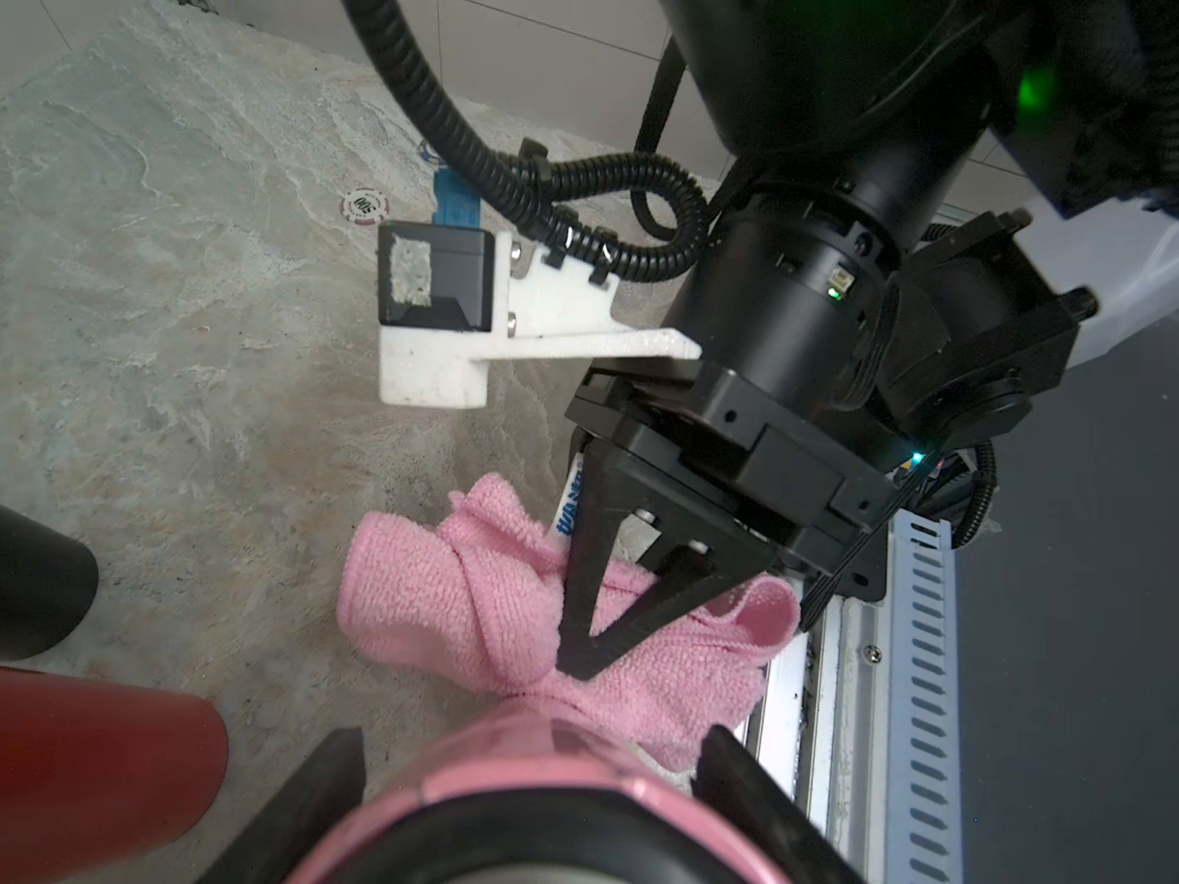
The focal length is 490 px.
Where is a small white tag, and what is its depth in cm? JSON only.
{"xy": [563, 523], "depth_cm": 17.4}
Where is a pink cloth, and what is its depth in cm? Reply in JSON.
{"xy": [450, 597], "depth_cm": 15.7}
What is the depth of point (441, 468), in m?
0.327
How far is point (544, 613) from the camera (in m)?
0.161
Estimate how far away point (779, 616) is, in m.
0.186
